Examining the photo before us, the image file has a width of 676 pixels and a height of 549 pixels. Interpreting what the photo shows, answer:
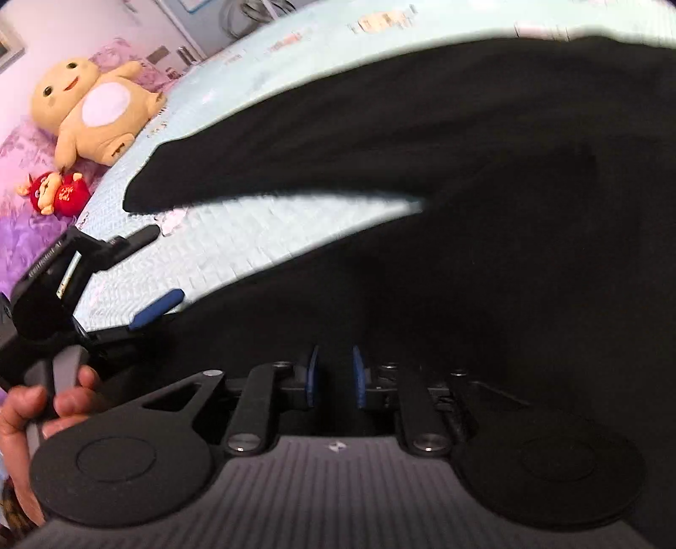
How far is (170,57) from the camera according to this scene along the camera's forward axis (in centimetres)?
146.2

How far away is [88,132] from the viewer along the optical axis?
30.52 inches

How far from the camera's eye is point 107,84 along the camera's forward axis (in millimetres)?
781

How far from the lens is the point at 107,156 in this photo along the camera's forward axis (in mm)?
864

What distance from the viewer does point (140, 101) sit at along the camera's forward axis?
2.889ft

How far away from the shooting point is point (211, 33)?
5.362 ft
